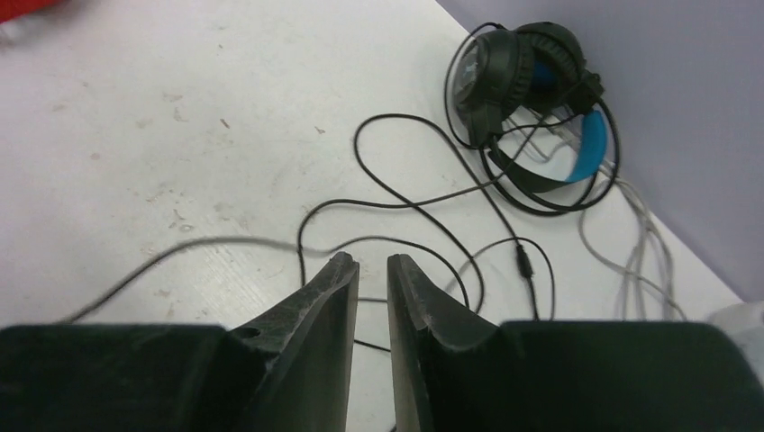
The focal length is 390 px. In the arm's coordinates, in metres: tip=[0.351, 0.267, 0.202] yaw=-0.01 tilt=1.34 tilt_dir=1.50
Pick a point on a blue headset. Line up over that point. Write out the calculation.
Blue headset: pixel (504, 81)
Spot straight below the gripper: (308, 339)
Gap right in the image ≈ 0.166 m
Gap up in the image ≈ 0.245 m
Image right, in the arm's axes = (cos(yaw), sin(yaw)) = (cos(-0.01), sin(-0.01)) = (1.000, -0.010)
Image up, in the arm's axes = (-sin(yaw), cos(yaw)) = (0.010, 1.000)
Move = gap right · image right + gap up · image up = 0.166 · (1.000, -0.010) + 0.245 · (0.010, 1.000) = (0.168, 0.243) m
Goal = tip + move = (0.351, 0.267) + (0.168, 0.243) = (0.519, 0.510) m
Distance to move = √(0.168² + 0.243²) = 0.295 m
Already lined up (within 0.02 m)? 0.295 ≥ 0.02, so no
